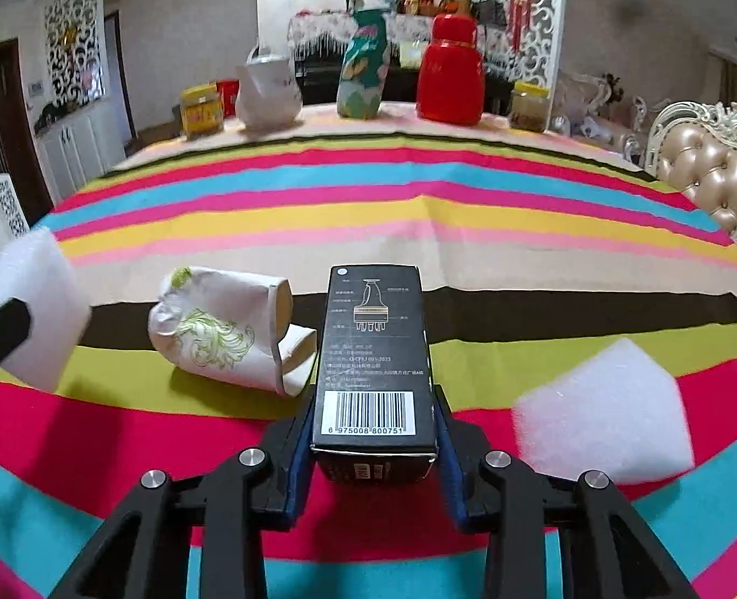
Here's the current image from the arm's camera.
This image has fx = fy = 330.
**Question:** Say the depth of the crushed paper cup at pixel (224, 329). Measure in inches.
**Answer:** approximately 5.4 inches

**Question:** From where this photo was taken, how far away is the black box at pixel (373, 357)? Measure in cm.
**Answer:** approximately 11.2 centimetres

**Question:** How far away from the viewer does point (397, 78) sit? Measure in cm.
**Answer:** approximately 184.7 centimetres

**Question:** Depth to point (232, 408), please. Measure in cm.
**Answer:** approximately 15.2 centimetres

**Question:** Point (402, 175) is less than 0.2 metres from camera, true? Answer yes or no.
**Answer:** no

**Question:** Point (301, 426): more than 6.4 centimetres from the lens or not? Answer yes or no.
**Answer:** yes

